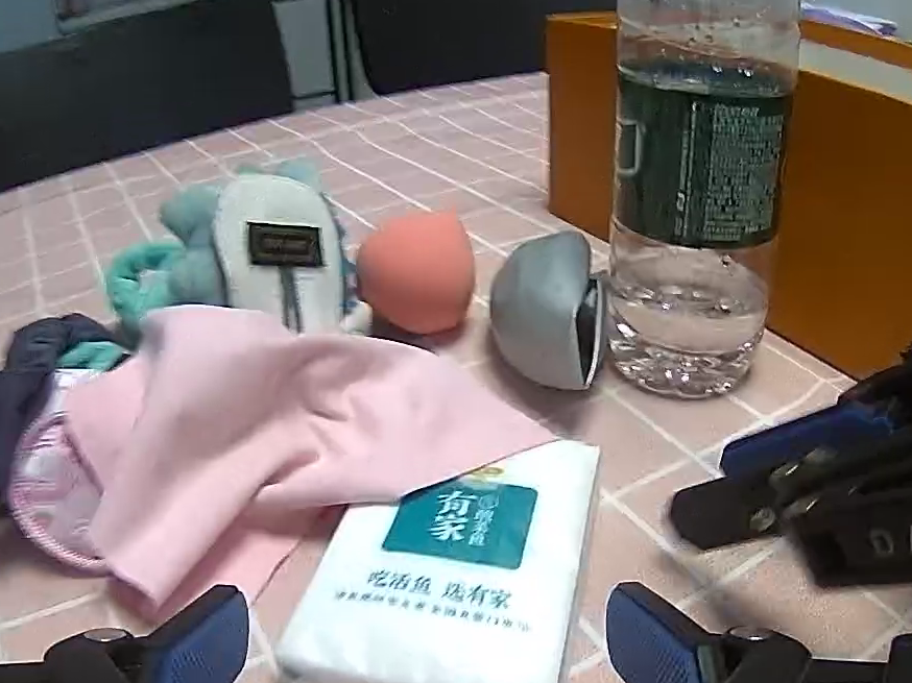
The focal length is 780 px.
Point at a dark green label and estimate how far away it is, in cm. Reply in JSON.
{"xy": [697, 156], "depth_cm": 22.8}
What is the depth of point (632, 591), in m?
0.126
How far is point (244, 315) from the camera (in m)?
0.240
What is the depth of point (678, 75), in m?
0.216
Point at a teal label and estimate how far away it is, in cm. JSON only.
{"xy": [465, 518], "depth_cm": 21.2}
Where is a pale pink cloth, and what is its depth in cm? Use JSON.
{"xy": [234, 429], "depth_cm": 23.6}
